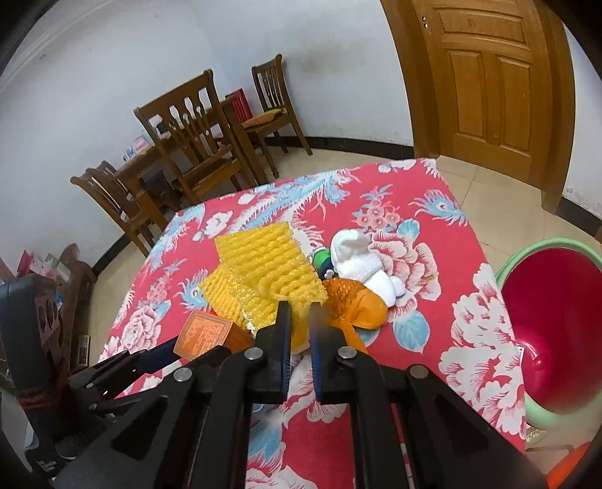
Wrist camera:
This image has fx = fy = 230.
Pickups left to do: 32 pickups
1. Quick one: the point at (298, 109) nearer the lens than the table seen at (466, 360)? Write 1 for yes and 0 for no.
0
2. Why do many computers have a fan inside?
A fan moves air through the computer to keep its parts from overheating.
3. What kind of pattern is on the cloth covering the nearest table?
It has a pattern of large flowers and leaves.
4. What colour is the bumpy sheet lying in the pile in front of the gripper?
Yellow
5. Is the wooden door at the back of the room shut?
Yes, it's shut.
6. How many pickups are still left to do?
There are 32 pickups left to do.
